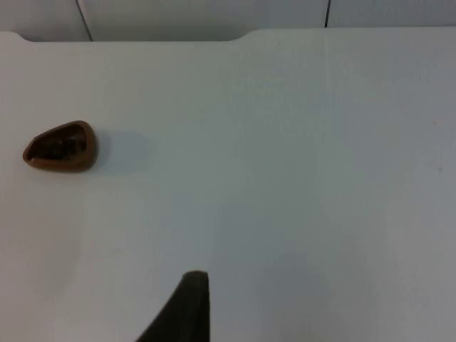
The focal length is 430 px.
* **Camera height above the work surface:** 45.6cm
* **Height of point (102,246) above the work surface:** 0.0cm
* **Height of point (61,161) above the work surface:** 2.3cm
